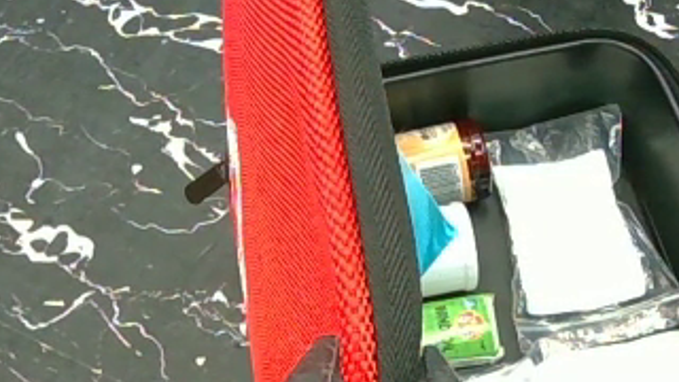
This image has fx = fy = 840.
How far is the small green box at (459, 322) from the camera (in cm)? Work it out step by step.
Physical span: about 3.6 cm
Edge pixels: (455, 295), (467, 366)
Span in the image = sqrt((467 - 455)^2 + (366 - 295)^2) = 72 px
Depth = focal length * physical span / span in the image = 840 * 3.6 / 72 = 42.0 cm
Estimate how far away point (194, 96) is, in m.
0.505
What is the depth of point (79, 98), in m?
0.505
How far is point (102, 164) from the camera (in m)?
0.486
